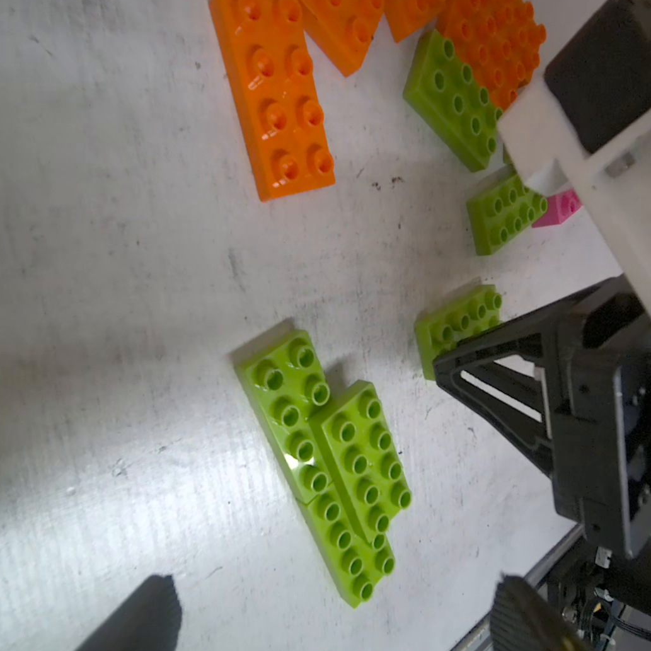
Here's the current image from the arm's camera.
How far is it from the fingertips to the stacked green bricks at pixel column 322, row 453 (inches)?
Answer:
3.3
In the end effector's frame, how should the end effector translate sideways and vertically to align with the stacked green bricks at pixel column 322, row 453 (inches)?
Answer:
left 0.2; down 1.0
